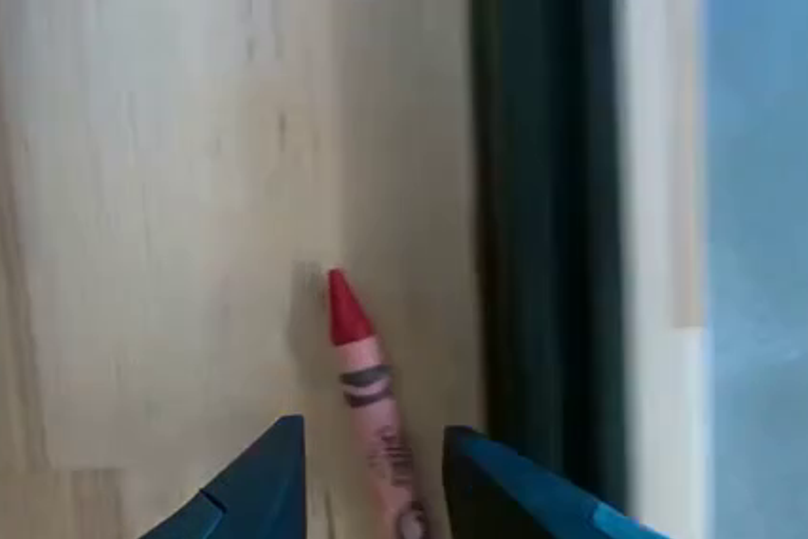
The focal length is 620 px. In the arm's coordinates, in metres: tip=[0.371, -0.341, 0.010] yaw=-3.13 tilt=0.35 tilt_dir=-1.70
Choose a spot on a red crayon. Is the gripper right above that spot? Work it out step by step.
Red crayon: pixel (372, 407)
Spot straight below the gripper: (386, 440)
Gap right in the image ≈ -0.003 m
Gap up in the image ≈ 0.006 m
Image right, in the arm's axes = (cos(yaw), sin(yaw)) = (cos(-3.13), sin(-3.13)) = (-1.000, -0.012)
Image up, in the arm's axes = (-sin(yaw), cos(yaw)) = (0.012, -1.000)
Move = gap right · image right + gap up · image up = -0.003 · (-1.000, -0.012) + 0.006 · (0.012, -1.000) = (0.003, -0.006) m
Target = tip + move = (0.371, -0.341) + (0.003, -0.006) = (0.374, -0.347) m
Length of the move = √(0.003² + (-0.006)²) = 0.007 m
Lined up (within 0.02 m)? 0.007 < 0.02, so yes
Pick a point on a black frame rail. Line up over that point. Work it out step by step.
Black frame rail: pixel (543, 228)
Spot straight below the gripper: (386, 440)
Gap right in the image ≈ 0.026 m
Gap up in the image ≈ 0.038 m
Image right, in the arm's axes = (cos(yaw), sin(yaw)) = (cos(-3.13), sin(-3.13)) = (-1.000, -0.012)
Image up, in the arm's axes = (-sin(yaw), cos(yaw)) = (0.012, -1.000)
Move = gap right · image right + gap up · image up = 0.026 · (-1.000, -0.012) + 0.038 · (0.012, -1.000) = (-0.026, -0.038) m
Target = tip + move = (0.371, -0.341) + (-0.026, -0.038) = (0.345, -0.379) m
Length of the move = √((-0.026)² + (-0.038)²) = 0.046 m
Lined up to begin with (within 0.02 m)? 0.046 ≥ 0.02, so no
